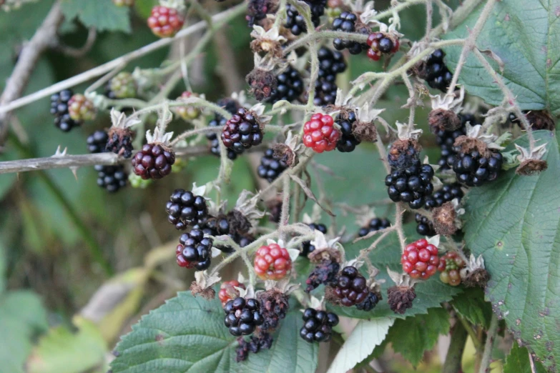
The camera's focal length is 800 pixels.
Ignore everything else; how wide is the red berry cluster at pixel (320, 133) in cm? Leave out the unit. 1.5
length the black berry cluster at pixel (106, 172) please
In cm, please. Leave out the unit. 2.9
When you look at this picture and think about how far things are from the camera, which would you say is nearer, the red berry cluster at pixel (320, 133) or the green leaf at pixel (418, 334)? red berry cluster
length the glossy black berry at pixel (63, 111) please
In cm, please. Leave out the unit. 2.0
